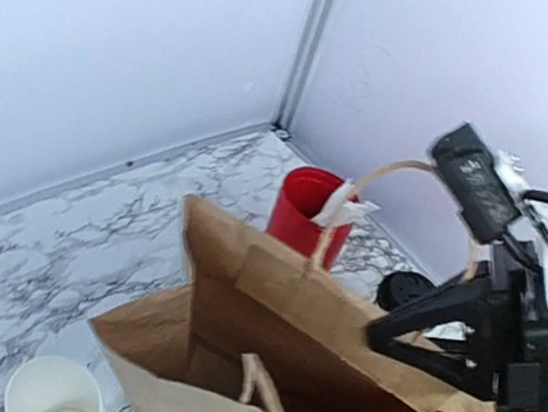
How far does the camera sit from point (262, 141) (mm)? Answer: 894 millimetres
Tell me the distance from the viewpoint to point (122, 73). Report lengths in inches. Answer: 25.9 inches
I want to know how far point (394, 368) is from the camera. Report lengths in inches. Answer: 10.3 inches
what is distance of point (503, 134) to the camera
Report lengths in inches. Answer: 25.0 inches
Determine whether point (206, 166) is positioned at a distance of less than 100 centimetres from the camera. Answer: yes
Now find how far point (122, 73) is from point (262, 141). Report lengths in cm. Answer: 32.2 centimetres
